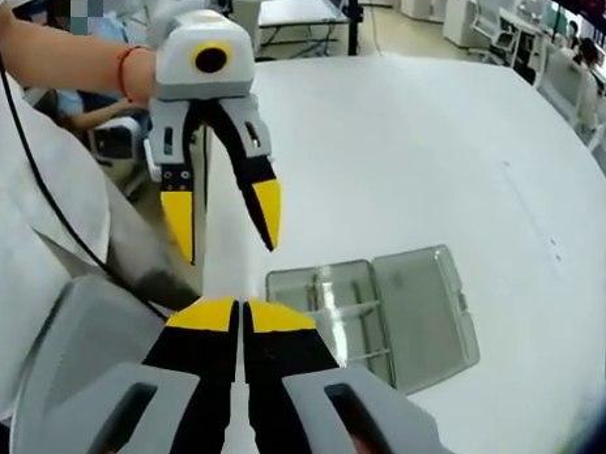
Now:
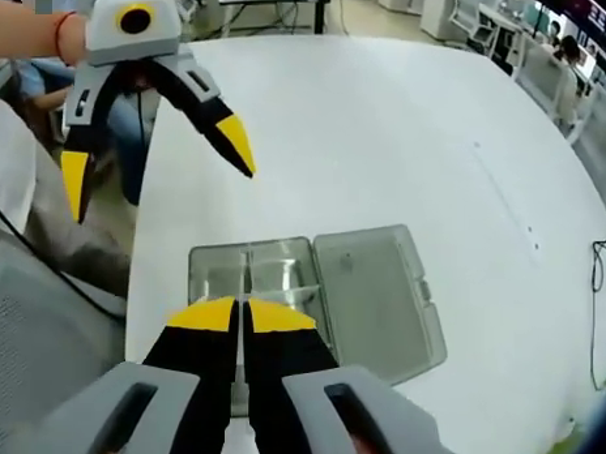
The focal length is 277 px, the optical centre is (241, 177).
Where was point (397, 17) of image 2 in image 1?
[420, 25]
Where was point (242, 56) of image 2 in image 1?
[286, 81]
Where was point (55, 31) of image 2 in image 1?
[118, 65]
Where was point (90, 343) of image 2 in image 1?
hidden
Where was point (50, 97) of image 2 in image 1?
[89, 116]
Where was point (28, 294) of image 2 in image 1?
[114, 322]
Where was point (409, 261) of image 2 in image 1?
[449, 277]
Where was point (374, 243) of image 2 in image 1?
[420, 262]
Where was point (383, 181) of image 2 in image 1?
[425, 204]
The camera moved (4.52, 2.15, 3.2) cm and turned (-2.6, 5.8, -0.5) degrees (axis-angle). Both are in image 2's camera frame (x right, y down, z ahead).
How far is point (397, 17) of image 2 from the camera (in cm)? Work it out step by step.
In image 1: (420, 25)
Lens distortion: too large to triangulate
Estimated depth ≈ 317.6 cm
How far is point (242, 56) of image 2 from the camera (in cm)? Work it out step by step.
In image 1: (286, 81)
Lens distortion: too large to triangulate
Estimated depth ≈ 61.0 cm
